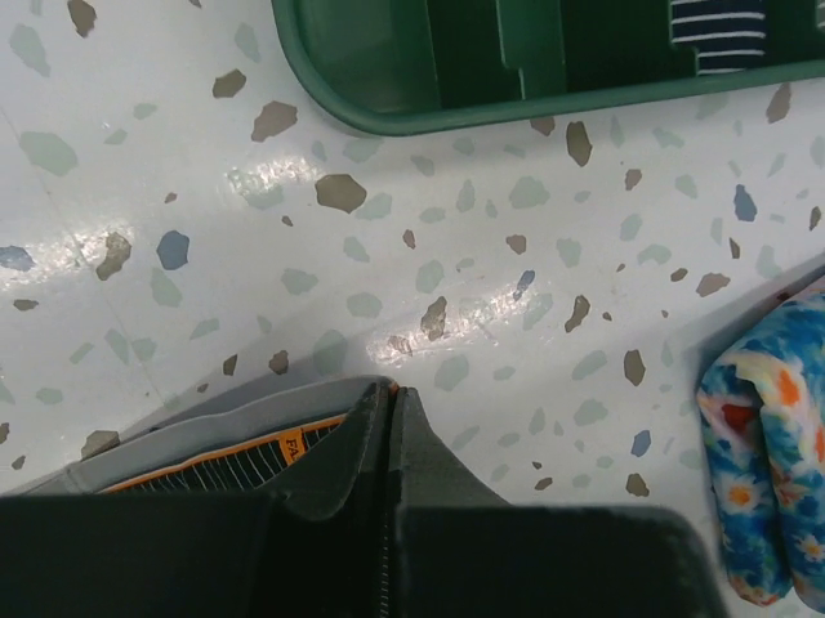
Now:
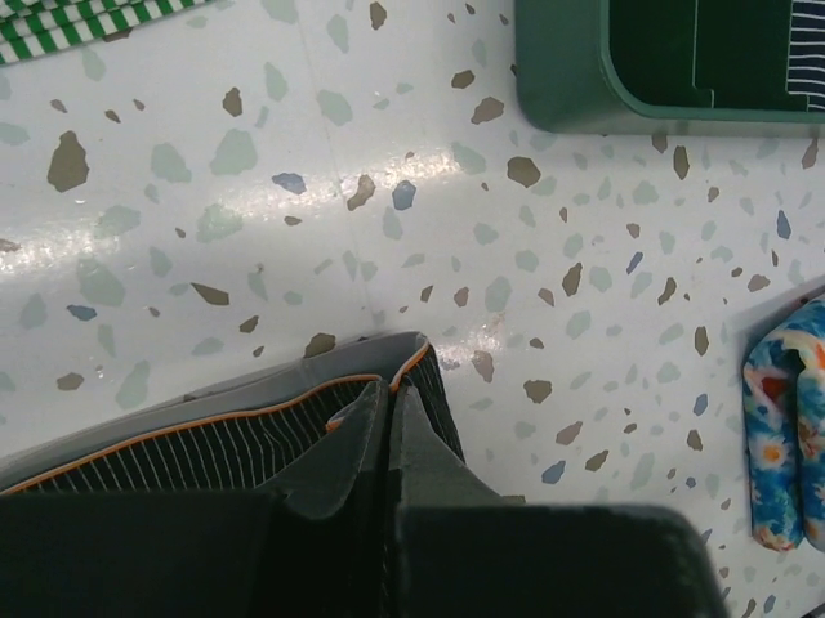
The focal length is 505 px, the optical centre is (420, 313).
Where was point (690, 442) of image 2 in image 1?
[630, 488]
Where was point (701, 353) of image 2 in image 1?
[636, 382]
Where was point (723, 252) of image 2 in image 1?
[656, 253]
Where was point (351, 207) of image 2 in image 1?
[103, 276]
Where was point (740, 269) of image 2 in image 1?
[684, 270]
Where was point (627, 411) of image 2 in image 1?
[536, 464]
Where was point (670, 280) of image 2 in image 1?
[580, 298]
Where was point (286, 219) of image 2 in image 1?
[17, 304]
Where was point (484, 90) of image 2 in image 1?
[263, 94]
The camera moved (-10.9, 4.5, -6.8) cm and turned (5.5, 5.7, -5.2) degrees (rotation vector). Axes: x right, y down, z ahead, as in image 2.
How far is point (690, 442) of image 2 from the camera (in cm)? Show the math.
In image 1: (630, 488)
Lens distortion: small
Corrected for the turn = (630, 488) rotated by (-5.5, -5.7, 5.2) degrees = (562, 554)
Parallax in x = 562 − 690 = -128 px
Pixels from centre = 562 − 420 = 142 px
Depth = (focal length × move right − pixels from centre × move ahead) / parallax = (505 × (-10.9) − 142 × (-6.8)) / (-128) = (-5504.5 − (-965.6)) / (-128) = -4538.9 / (-128) = 35.5 cm
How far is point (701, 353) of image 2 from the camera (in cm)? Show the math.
In image 1: (636, 382)
Lens distortion: small
Corrected for the turn = (636, 382) rotated by (-5.5, -5.7, 5.2) degrees = (573, 446)
Parallax in x = 573 − 701 = -128 px
Pixels from centre = 573 − 420 = 153 px
Depth = (focal length × move right − pixels from centre × move ahead) / parallax = (505 × (-10.9) − 153 × (-6.8)) / (-128) = (-5504.5 − (-1040.4)) / (-128) = -4464.1 / (-128) = 34.9 cm
